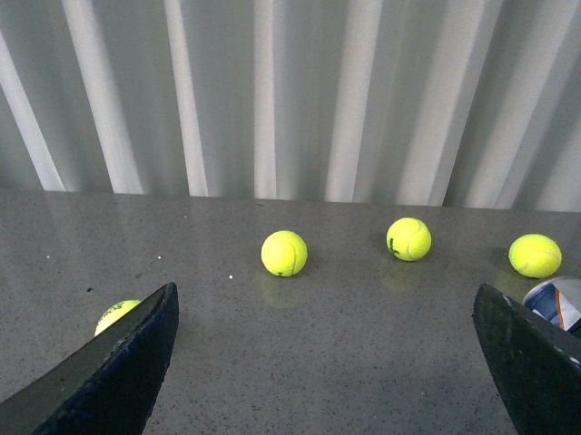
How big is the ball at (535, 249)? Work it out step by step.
Physical size: about 6.6 cm
Edge pixels: (535, 234), (535, 277)
Apparent size = 277 - 234 = 43 px
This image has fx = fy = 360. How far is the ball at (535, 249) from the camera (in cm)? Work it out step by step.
Distance from the camera = focal length * physical size / apparent size = 360 * 6.6 / 43 = 55.3 cm
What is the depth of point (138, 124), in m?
0.680
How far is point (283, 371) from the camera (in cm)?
39.9
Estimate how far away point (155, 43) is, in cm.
60.5
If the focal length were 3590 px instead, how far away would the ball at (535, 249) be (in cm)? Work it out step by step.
Distance from the camera = focal length * physical size / apparent size = 3590 * 6.6 / 43 = 551.0 cm
